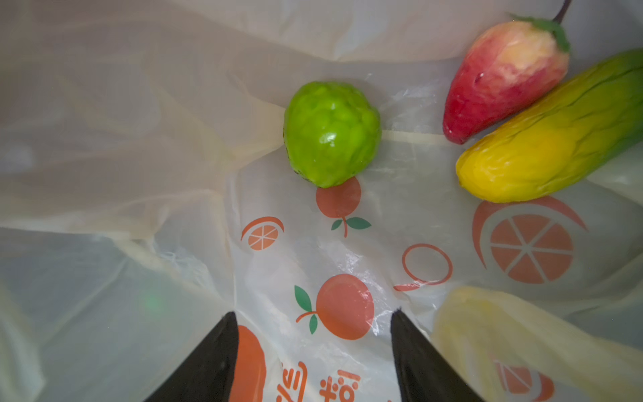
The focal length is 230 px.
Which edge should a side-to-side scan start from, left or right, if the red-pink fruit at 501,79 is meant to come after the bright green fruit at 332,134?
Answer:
Left
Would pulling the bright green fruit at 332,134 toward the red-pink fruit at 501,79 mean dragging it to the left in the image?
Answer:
No
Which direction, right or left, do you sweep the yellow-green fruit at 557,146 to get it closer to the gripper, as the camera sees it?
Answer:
Left
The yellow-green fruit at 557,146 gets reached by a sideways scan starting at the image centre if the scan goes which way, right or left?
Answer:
Right
